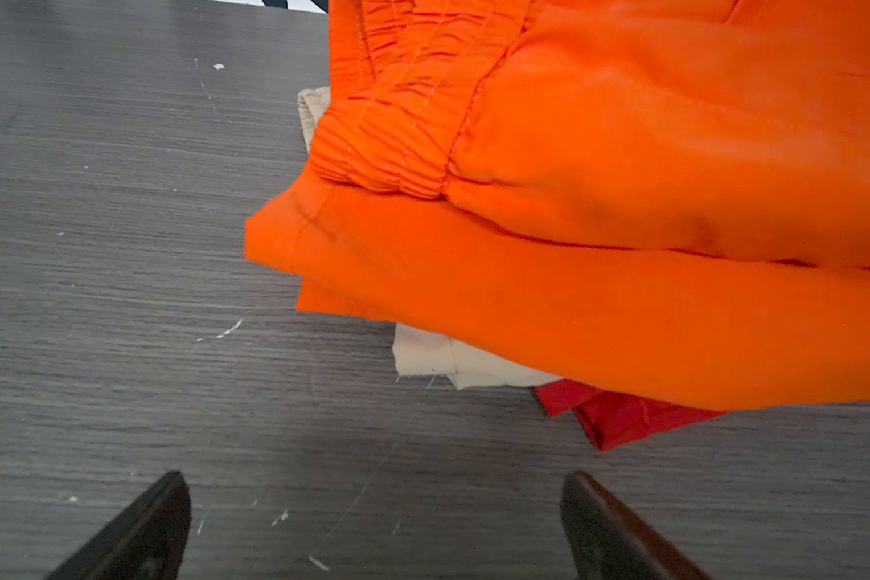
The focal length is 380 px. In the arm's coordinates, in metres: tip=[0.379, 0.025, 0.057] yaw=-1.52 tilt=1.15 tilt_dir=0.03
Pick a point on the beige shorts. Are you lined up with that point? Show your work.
Beige shorts: at (446, 358)
Going straight down, the gripper lands at: (366, 520)
Offset right in the picture ≈ 0.024 m
Offset up in the picture ≈ 0.040 m
Picture right, in the arm's axes = (cos(yaw), sin(yaw)) = (cos(-1.52), sin(-1.52)) = (0.051, -0.999)
Picture up, in the arm's axes = (-sin(yaw), cos(yaw)) = (0.999, 0.051)
Move = offset right × picture right + offset up × picture up = 0.024 × (0.051, -0.999) + 0.040 × (0.999, 0.051) = (0.041, -0.022) m
Target = tip + move = (0.379, 0.025) + (0.041, -0.022) = (0.420, 0.003) m
Distance to move = √(0.041² + (-0.022)²) = 0.047 m
Lined up (within 0.02 m)? 0.047 ≥ 0.02, so no
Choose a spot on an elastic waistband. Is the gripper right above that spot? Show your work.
Elastic waistband: at (387, 121)
Going straight down, the gripper lands at: (366, 520)
Offset right in the picture ≈ 0.002 m
Offset up in the picture ≈ 0.092 m
Picture right, in the arm's axes = (cos(yaw), sin(yaw)) = (cos(-1.52), sin(-1.52)) = (0.051, -0.999)
Picture up, in the arm's axes = (-sin(yaw), cos(yaw)) = (0.999, 0.051)
Move = offset right × picture right + offset up × picture up = 0.002 × (0.051, -0.999) + 0.092 × (0.999, 0.051) = (0.092, 0.003) m
Target = tip + move = (0.379, 0.025) + (0.092, 0.003) = (0.471, 0.028) m
Distance to move = √(0.092² + 0.003²) = 0.092 m
Lined up (within 0.02 m)? 0.092 ≥ 0.02, so no
